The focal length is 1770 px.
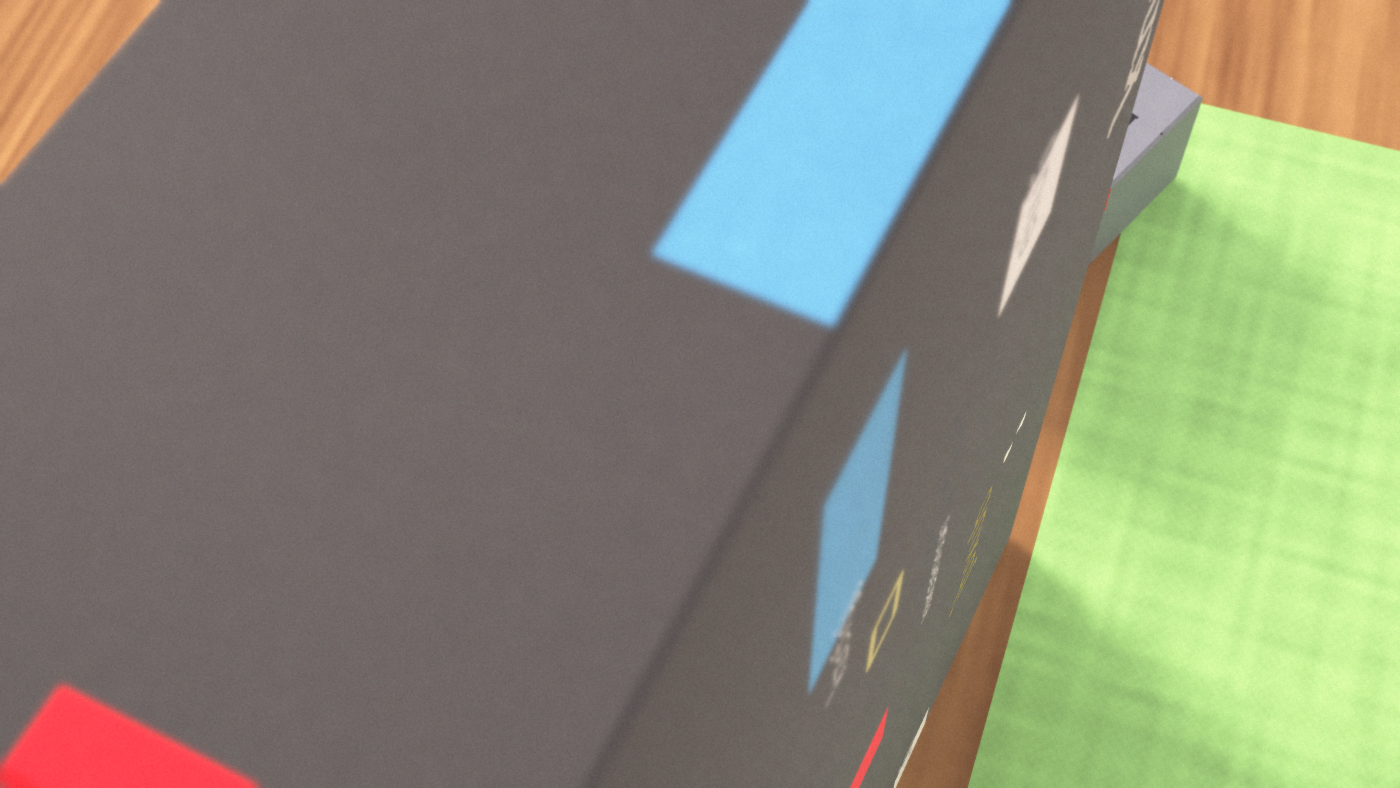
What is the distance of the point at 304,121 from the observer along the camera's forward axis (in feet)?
0.423

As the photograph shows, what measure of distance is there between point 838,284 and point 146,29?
5.7cm

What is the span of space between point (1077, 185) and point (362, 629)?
0.456ft

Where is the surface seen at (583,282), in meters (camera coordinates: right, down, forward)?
(-0.008, -0.008, 0.121)

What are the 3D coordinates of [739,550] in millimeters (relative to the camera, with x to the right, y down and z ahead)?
(3, 10, 115)

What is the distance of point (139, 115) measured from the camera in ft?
0.425

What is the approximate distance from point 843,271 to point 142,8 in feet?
1.232

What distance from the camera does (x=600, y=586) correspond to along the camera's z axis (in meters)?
0.109

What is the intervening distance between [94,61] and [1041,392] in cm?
26.8

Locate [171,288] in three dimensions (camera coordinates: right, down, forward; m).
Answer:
(-0.036, -0.007, 0.121)

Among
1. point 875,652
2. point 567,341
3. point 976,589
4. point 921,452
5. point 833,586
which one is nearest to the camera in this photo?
point 567,341

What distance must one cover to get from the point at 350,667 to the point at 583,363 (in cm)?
2.5

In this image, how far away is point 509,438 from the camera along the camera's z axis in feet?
0.377

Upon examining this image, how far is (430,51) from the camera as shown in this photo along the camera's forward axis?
0.132 meters

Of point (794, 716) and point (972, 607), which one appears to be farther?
point (972, 607)

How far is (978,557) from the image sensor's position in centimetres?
31.0

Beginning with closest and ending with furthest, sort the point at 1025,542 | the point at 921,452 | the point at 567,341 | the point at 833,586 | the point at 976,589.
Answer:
the point at 567,341 < the point at 833,586 < the point at 921,452 < the point at 976,589 < the point at 1025,542

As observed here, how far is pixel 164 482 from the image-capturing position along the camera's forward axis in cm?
11.4

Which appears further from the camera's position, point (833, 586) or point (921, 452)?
point (921, 452)

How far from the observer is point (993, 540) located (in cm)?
32.9

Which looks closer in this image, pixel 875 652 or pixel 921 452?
pixel 921 452

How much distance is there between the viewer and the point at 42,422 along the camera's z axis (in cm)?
11.6
